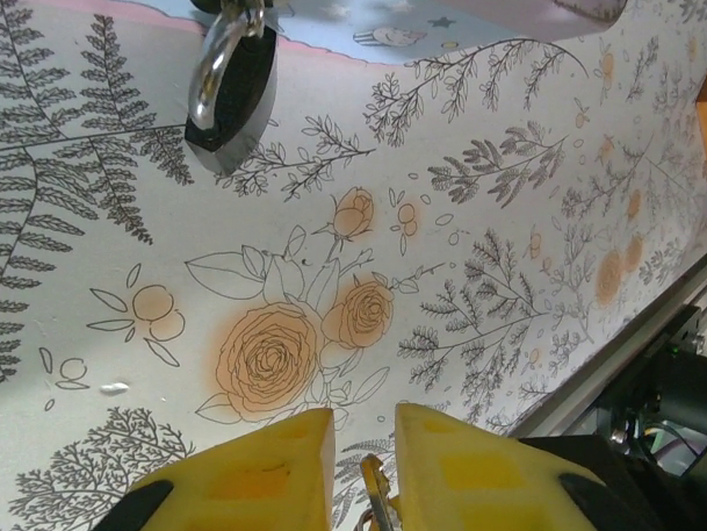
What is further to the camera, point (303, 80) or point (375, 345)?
point (375, 345)

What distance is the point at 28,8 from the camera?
9.7 cm

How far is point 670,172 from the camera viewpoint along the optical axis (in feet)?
1.143

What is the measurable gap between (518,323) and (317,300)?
0.136 m

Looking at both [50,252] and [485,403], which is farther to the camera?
[485,403]

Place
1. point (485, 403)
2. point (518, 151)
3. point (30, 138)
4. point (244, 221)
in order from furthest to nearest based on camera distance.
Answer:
point (485, 403) → point (518, 151) → point (244, 221) → point (30, 138)

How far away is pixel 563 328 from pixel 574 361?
0.035m

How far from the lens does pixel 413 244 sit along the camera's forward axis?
18.3 centimetres

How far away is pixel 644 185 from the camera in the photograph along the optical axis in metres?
0.322

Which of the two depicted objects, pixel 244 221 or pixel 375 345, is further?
pixel 375 345

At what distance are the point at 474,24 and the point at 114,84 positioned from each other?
88 millimetres

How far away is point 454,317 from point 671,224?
279 millimetres

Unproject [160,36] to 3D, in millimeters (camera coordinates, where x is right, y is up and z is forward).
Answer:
(-49, 58, 113)

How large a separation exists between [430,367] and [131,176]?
0.477 ft

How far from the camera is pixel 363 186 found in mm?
162

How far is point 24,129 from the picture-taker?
3.93 inches

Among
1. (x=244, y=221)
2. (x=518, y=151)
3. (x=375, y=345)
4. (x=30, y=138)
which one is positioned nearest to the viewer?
(x=30, y=138)

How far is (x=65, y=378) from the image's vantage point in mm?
114

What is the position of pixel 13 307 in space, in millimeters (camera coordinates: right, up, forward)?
(-79, -10, 104)

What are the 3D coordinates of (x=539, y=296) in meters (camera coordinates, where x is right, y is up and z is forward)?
(0.105, -0.018, 0.254)

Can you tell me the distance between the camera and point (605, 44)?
9.92 inches

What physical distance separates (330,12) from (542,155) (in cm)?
16.5

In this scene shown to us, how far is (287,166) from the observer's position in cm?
14.2
